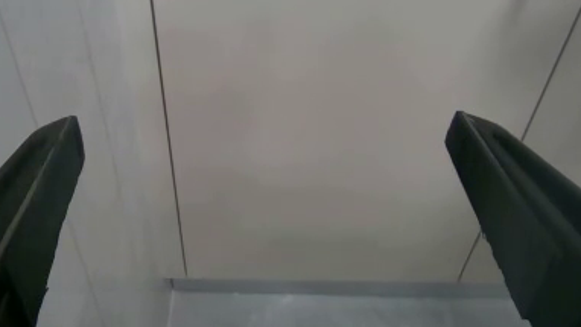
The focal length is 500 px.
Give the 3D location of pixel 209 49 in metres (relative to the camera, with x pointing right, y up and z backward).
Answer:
(-0.082, 0.115, -0.488)

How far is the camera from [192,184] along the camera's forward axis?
23.92 inches

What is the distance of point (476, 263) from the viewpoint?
0.727 m

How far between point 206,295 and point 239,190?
0.792 ft

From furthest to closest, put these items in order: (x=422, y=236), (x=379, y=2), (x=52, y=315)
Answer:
(x=422, y=236) → (x=379, y=2) → (x=52, y=315)

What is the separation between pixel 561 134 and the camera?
1.848 ft

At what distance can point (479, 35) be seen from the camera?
0.495 metres

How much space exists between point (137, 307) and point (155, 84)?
0.822 feet

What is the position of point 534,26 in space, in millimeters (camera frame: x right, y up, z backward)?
(228, 130, -489)

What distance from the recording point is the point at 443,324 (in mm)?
793

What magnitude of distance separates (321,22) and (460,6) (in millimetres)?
127

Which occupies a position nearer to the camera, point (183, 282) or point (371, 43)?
point (371, 43)

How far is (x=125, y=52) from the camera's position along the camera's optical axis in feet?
1.604

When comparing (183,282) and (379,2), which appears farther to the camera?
(183,282)

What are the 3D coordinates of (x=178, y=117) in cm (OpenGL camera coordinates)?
(-12.5, 5.1, -54.0)

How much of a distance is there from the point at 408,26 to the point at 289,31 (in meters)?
0.113

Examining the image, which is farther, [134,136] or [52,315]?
[134,136]

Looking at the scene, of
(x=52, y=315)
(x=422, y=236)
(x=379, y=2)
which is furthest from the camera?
(x=422, y=236)

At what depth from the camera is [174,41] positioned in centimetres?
48.2

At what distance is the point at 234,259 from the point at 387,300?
0.876ft

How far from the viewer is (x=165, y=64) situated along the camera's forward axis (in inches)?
19.58

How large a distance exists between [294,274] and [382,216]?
0.547 ft

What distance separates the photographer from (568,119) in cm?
55.1
